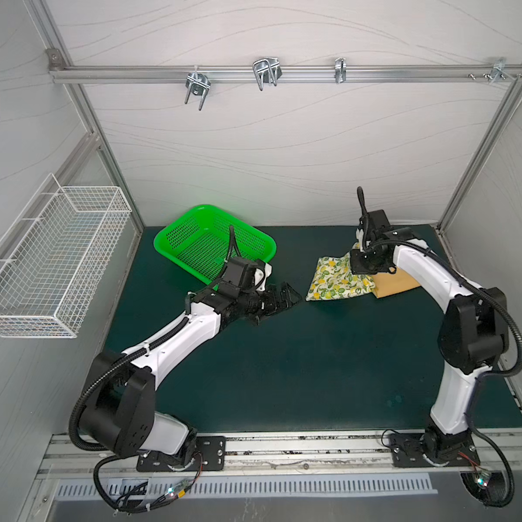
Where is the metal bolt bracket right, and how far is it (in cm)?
(500, 69), 78.5 cm
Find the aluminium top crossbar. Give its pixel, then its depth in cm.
(480, 71), 81.8 cm
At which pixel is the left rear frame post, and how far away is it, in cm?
(82, 105), 87.5 cm
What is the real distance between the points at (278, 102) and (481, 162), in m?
0.683
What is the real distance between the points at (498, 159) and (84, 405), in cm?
119.5
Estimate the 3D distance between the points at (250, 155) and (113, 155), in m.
0.438
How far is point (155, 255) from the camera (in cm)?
104.4
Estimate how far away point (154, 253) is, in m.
1.047
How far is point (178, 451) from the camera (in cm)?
63.5
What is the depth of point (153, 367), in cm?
45.3
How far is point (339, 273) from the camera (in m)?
1.022
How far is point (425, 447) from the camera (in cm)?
73.8
